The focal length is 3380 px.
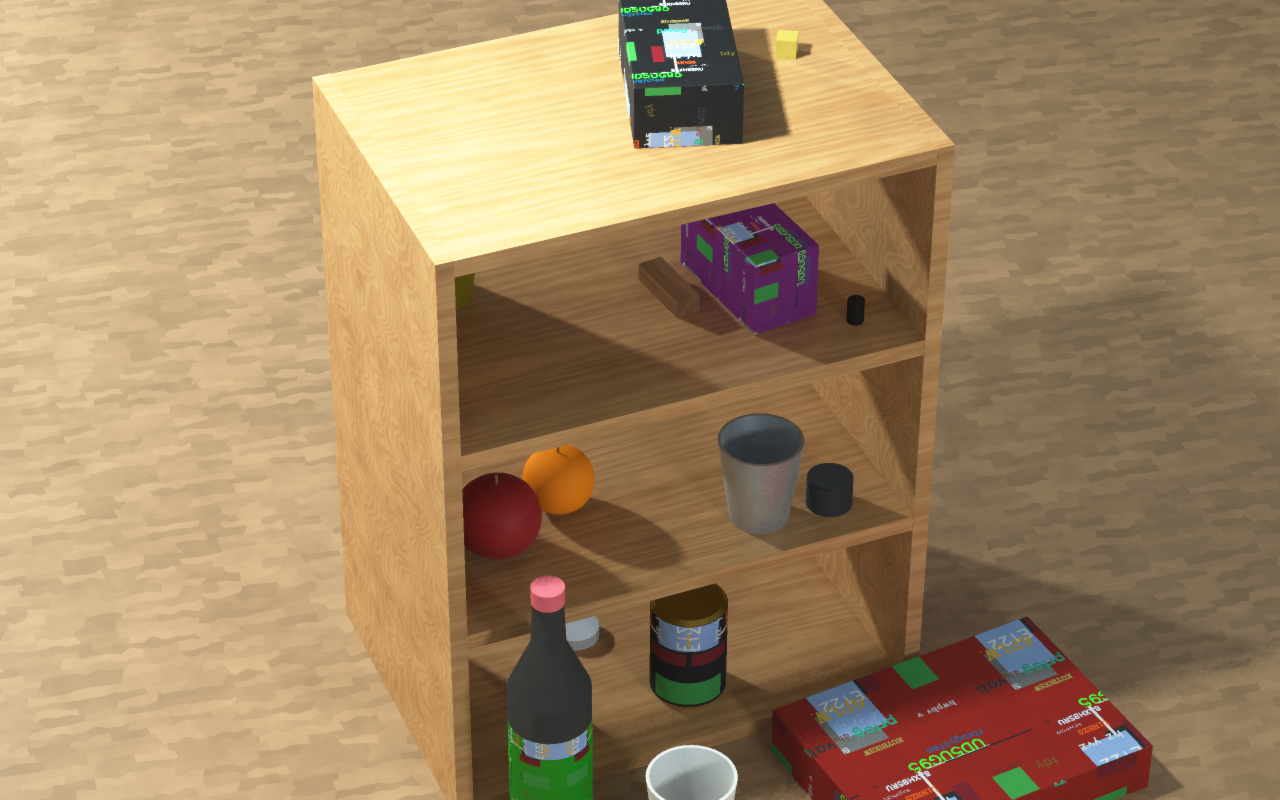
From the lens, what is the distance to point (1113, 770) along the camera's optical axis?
313.9 cm

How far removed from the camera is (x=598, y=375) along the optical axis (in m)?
2.987

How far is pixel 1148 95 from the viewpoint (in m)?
4.168

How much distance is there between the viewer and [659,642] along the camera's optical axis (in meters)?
3.204

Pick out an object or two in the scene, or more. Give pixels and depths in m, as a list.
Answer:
- bottle [549, 708]: 2.981 m
- cap [829, 489]: 3.136 m

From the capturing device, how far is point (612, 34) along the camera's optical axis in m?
3.062

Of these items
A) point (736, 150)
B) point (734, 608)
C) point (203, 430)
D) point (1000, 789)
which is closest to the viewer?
point (736, 150)

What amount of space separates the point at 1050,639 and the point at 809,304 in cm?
50.8

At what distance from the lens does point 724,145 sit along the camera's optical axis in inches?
114.69

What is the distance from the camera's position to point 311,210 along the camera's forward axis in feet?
12.982

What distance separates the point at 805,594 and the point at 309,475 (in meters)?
0.556

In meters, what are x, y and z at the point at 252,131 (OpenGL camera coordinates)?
(-0.470, 0.326, -4.095)

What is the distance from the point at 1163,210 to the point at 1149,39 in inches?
15.41

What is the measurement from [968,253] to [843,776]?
0.953 m

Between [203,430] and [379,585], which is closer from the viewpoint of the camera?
[379,585]

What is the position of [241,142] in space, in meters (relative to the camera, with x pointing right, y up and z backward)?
(-0.481, 0.311, -4.075)

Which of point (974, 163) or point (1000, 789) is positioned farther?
point (974, 163)

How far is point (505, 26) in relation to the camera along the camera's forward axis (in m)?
4.296
